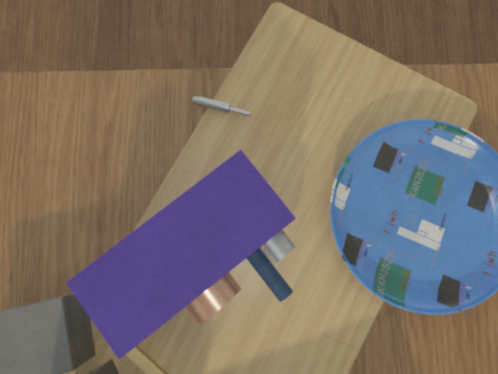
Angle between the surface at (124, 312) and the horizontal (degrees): 0
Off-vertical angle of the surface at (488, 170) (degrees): 58
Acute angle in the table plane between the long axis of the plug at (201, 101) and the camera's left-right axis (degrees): 15
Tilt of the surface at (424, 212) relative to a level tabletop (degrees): 0
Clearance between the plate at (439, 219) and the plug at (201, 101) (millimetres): 86
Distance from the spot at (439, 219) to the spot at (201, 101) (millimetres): 216
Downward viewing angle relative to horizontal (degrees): 81
